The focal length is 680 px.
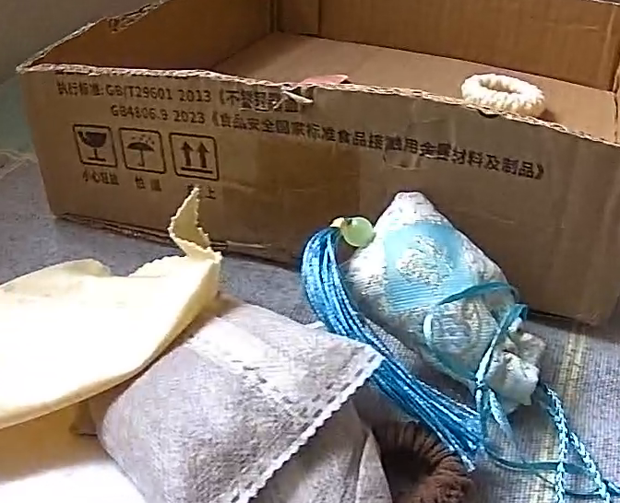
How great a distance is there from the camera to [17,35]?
18.96 inches

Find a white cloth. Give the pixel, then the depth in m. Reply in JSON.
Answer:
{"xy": [17, 495], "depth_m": 0.166}

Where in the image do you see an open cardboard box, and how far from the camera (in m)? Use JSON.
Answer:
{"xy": [322, 163], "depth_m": 0.242}

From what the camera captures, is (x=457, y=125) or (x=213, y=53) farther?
(x=213, y=53)

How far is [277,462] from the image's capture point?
6.20 inches

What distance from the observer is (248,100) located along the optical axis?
23.8 centimetres

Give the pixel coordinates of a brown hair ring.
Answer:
(423,476)

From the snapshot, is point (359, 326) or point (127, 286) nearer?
point (359, 326)

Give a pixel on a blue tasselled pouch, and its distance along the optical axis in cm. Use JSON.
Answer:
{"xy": [442, 292], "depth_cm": 20.2}

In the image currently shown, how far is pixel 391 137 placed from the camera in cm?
22.6

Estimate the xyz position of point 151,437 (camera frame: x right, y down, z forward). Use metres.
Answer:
(-0.041, 0.046, 0.167)

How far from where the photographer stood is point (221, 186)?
0.866ft

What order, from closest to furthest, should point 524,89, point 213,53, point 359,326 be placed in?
point 359,326, point 524,89, point 213,53

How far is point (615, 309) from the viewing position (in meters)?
0.250

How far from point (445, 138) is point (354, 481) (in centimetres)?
11.5

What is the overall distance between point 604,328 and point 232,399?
0.150 m

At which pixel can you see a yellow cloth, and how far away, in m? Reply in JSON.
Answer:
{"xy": [8, 347], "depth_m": 0.190}

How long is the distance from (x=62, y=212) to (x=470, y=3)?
0.926 feet

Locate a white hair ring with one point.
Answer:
[504, 94]

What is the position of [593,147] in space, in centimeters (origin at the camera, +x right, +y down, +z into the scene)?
(8.7, -3.5, 20.0)

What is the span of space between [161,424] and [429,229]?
0.338 feet

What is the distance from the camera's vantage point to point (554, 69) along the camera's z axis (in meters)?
0.419

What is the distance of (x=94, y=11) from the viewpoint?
55.7cm
